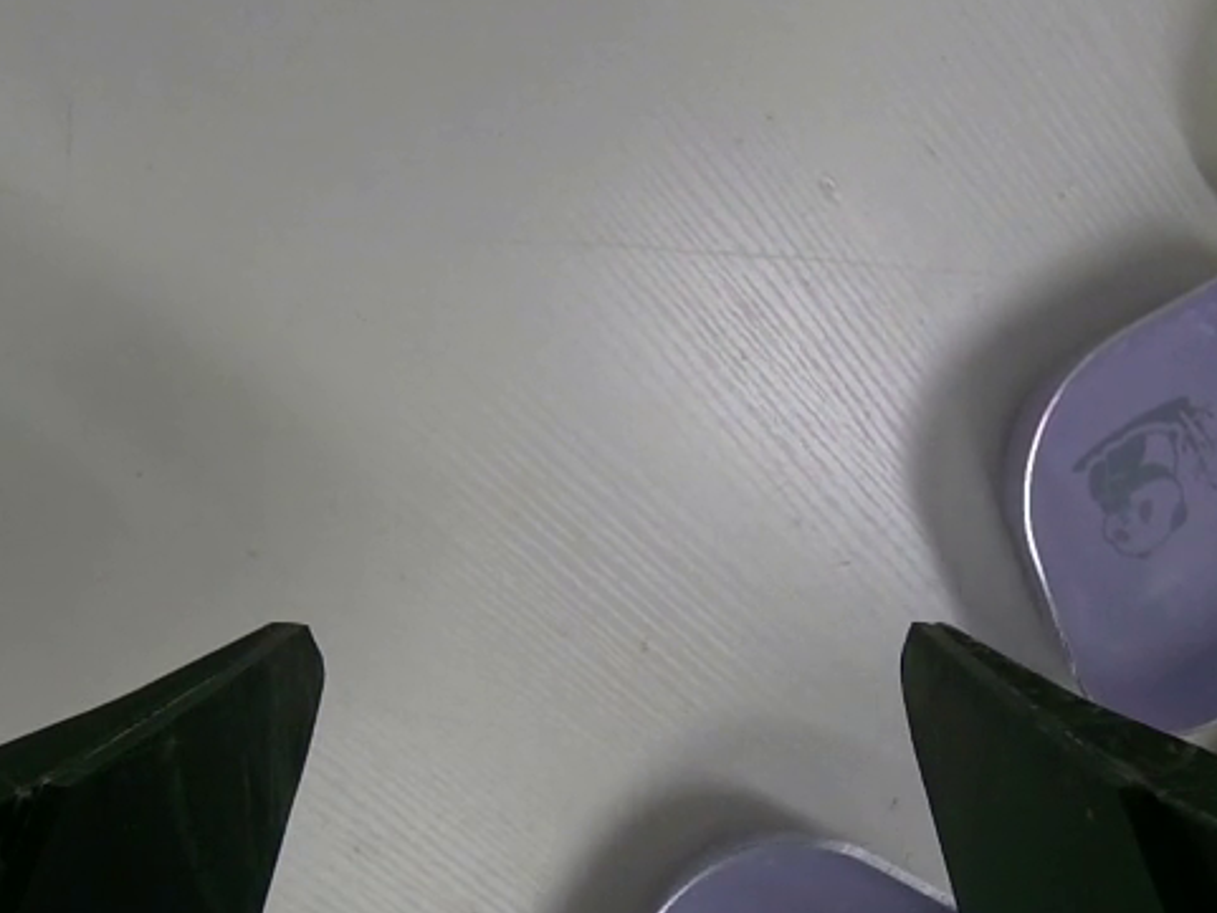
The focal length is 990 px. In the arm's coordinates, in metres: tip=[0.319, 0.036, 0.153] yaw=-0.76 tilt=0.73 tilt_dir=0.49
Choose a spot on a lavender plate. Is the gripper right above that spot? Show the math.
Lavender plate: pixel (1213, 476)
Going straight down, the gripper lands at: (489, 497)
Gap right in the image ~ 0.254 m
Gap up in the image ~ -0.004 m
Image right, in the arm's axes = (cos(yaw), sin(yaw)) = (cos(-0.76), sin(-0.76)) = (0.725, -0.689)
Image up, in the arm's axes = (-sin(yaw), cos(yaw)) = (0.689, 0.725)
Move = gap right * image right + gap up * image up = 0.254 * (0.725, -0.689) + (-0.004) * (0.689, 0.725) = (0.181, -0.178) m
Target = tip + move = (0.319, 0.036) + (0.181, -0.178) = (0.500, -0.142) m
Length of the move = sqrt(0.181**2 + (-0.178)**2) = 0.254 m
Lined up (within 0.02 m)? 0.254 >= 0.02, so no
